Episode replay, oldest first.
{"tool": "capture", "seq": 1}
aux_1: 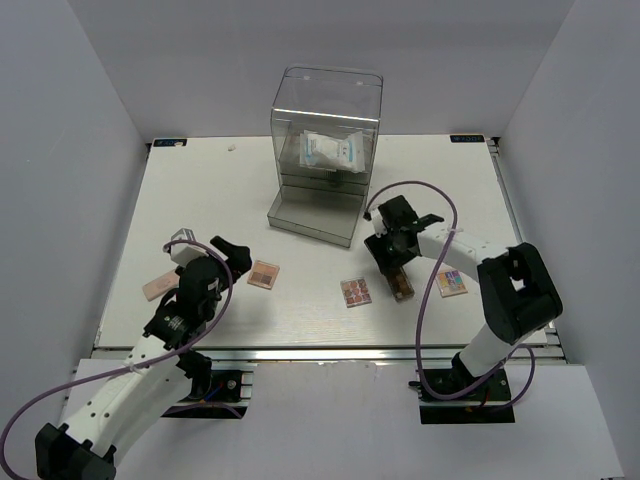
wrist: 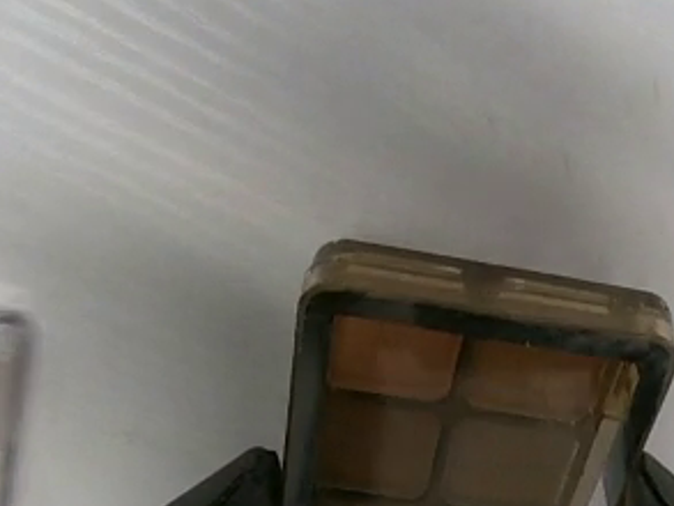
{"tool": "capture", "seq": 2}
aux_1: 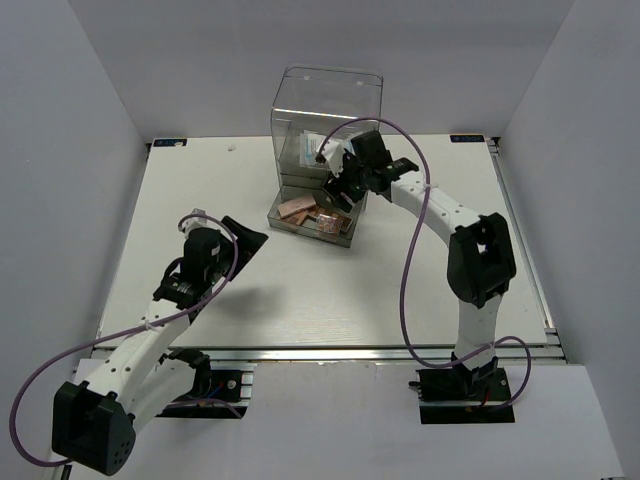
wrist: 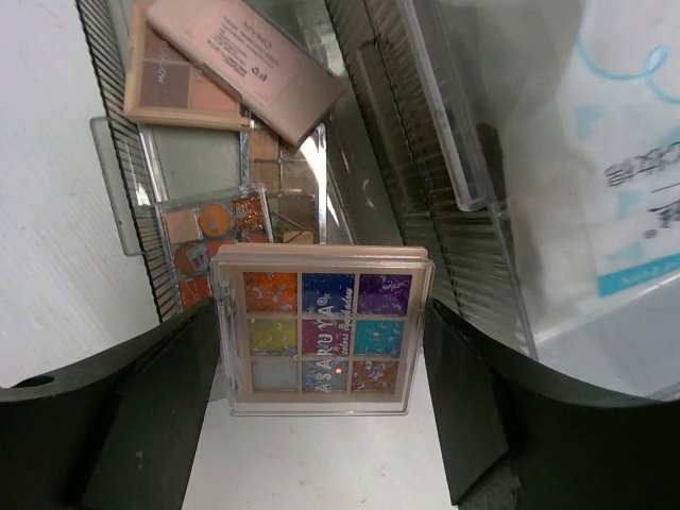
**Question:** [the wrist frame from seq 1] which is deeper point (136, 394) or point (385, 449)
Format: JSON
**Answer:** {"estimate": "point (136, 394)"}

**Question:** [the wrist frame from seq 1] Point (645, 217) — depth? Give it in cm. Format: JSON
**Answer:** {"estimate_cm": 14.2}

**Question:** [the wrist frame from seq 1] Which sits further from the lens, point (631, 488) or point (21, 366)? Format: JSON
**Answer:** {"estimate": "point (21, 366)"}

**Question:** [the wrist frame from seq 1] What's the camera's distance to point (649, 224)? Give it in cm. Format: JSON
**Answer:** {"estimate_cm": 14.3}

